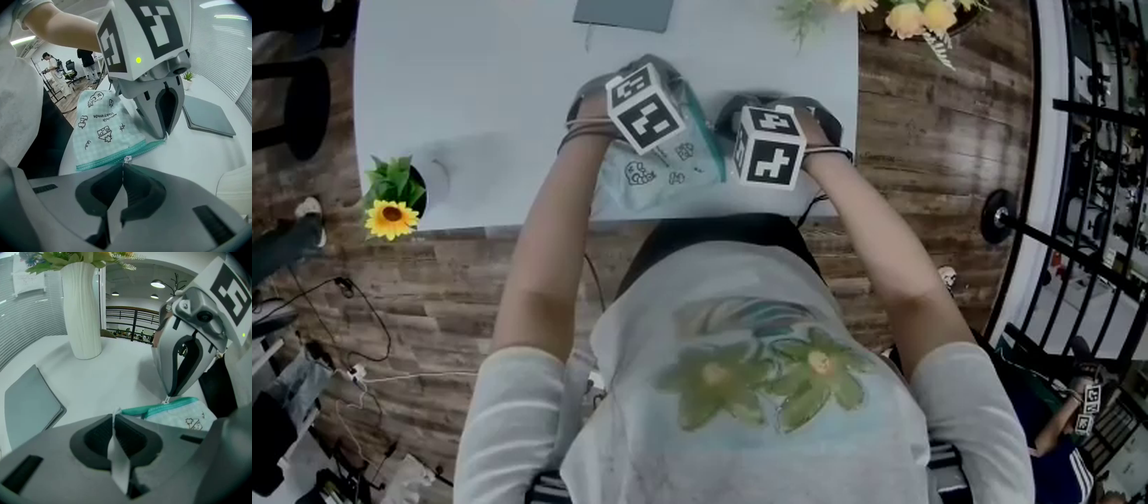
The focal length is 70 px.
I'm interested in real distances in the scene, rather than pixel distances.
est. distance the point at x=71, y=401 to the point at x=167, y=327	18 cm
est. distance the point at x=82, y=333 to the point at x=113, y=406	17 cm
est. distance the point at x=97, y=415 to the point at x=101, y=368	11 cm
